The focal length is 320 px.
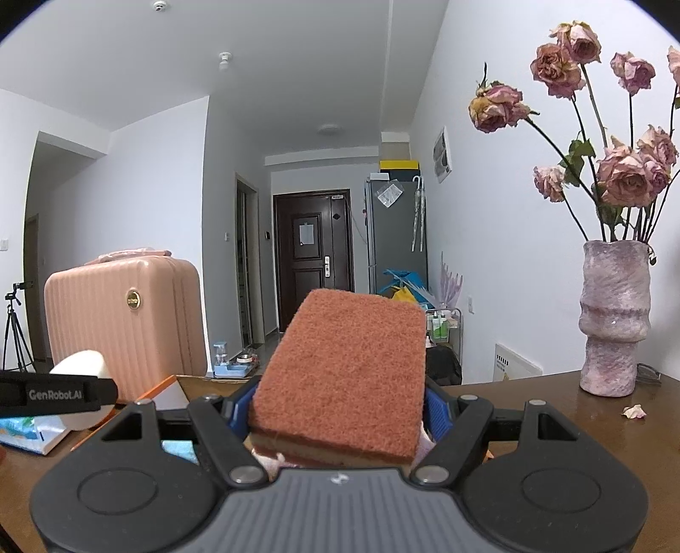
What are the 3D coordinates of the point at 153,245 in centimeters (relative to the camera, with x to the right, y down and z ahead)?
(-175.4, -57.3, 255.0)

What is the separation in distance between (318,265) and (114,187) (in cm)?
305.0

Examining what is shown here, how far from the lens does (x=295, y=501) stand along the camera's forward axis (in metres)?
0.05

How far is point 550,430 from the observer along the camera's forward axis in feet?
0.23

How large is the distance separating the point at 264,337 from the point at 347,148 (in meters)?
2.88

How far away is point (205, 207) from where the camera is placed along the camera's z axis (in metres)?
2.57

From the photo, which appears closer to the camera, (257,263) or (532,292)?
(532,292)

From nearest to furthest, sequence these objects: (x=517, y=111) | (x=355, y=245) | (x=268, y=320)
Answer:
(x=517, y=111) < (x=268, y=320) < (x=355, y=245)

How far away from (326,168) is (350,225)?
3.134 ft

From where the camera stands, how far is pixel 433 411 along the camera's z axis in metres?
0.11

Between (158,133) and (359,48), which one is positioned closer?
(359,48)

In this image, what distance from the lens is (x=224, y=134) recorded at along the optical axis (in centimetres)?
281.1

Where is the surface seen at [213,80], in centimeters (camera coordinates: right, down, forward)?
(-113.4, -201.5, 211.6)

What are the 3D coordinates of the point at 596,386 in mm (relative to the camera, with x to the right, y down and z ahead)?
(401, 125, 365)

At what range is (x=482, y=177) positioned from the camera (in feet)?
4.51

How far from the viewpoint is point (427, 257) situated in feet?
9.43

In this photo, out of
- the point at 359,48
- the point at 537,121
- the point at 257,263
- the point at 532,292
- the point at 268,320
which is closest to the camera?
the point at 537,121

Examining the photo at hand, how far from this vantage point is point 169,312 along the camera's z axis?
0.41m

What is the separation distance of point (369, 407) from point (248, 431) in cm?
4.4

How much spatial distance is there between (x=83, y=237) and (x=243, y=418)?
151.93 inches

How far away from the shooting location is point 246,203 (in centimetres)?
385.8

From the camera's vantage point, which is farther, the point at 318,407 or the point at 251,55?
the point at 251,55

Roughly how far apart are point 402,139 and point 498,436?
387.7cm
